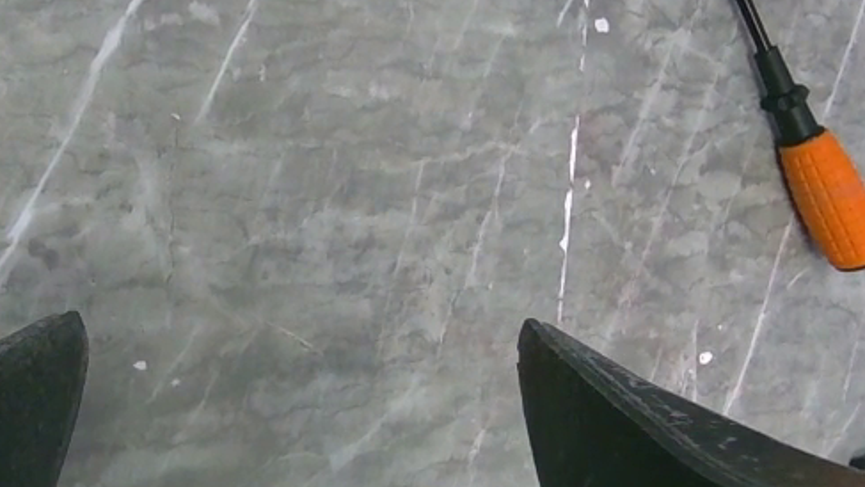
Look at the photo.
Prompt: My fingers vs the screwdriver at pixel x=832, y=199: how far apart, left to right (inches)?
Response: right: 8.7

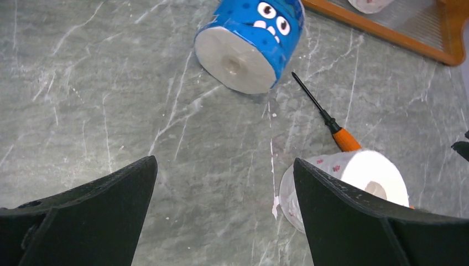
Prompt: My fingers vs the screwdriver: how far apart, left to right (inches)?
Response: right: 7.6

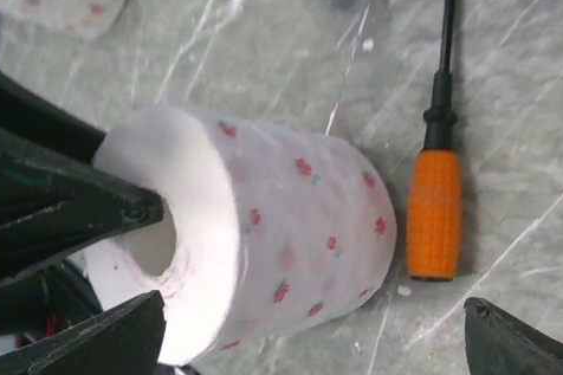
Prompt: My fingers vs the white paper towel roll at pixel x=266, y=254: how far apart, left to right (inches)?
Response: left: 0.8

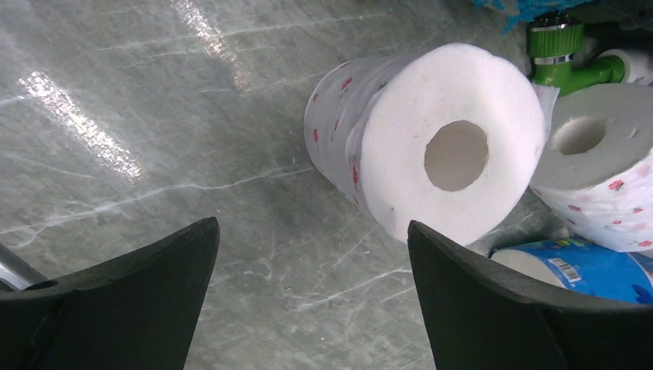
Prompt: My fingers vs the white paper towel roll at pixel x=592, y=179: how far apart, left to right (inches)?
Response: right: 8.3

